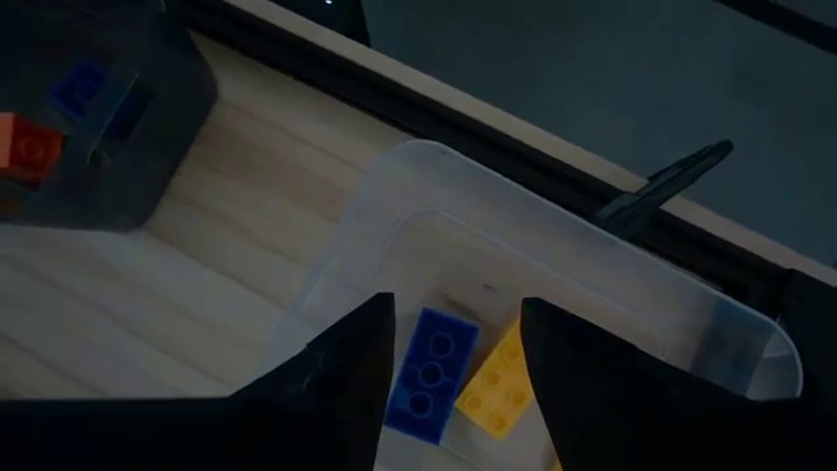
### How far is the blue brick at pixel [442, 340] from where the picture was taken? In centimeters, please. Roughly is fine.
It's roughly 23 centimeters from the lens.

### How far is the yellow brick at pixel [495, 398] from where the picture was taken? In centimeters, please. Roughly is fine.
It's roughly 22 centimeters from the lens.

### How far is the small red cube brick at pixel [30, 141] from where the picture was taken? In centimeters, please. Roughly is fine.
It's roughly 25 centimeters from the lens.

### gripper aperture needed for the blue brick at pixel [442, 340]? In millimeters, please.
Around 32 millimeters, I'd say.

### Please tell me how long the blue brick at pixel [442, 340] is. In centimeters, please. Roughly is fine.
I'd put the blue brick at pixel [442, 340] at 6 centimeters.

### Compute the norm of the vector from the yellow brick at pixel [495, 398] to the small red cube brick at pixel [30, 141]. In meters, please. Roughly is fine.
That's roughly 0.30 meters.

